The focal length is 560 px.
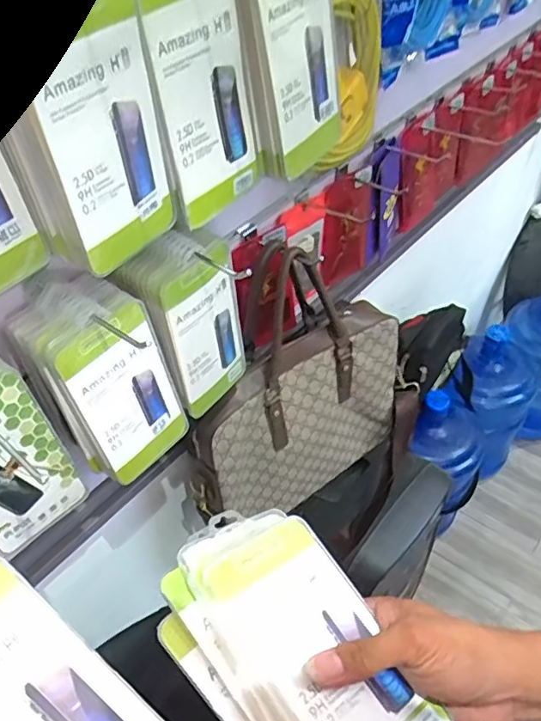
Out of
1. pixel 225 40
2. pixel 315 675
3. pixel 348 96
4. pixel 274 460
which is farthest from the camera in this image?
pixel 274 460

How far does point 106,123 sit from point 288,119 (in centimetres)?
17.2

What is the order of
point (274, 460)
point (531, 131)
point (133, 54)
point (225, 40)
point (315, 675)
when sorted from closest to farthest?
point (315, 675)
point (133, 54)
point (225, 40)
point (274, 460)
point (531, 131)

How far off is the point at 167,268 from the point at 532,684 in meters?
0.391

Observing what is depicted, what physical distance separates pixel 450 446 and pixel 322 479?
52.6 centimetres

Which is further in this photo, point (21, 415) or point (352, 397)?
point (352, 397)

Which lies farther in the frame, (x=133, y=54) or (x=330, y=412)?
(x=330, y=412)

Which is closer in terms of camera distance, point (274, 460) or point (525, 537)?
point (274, 460)

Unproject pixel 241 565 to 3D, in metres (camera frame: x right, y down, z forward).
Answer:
(-0.019, 0.135, 0.360)

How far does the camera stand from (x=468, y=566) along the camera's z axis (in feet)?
4.639

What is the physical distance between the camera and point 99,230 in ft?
1.284

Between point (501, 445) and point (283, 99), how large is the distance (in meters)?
1.120

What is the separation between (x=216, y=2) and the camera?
0.413 m

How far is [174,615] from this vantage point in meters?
0.341

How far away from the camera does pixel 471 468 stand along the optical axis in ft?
4.207

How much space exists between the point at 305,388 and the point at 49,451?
372 millimetres

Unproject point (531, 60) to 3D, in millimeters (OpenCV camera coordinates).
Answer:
(488, -556, 1108)

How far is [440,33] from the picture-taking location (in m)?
0.796

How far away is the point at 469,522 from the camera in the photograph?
59.22 inches

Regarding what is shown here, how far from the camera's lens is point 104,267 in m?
0.407

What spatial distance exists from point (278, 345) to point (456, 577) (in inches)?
39.57

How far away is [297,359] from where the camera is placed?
2.375 ft

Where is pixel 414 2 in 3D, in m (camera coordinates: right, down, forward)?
(0.174, -0.433, 0.725)
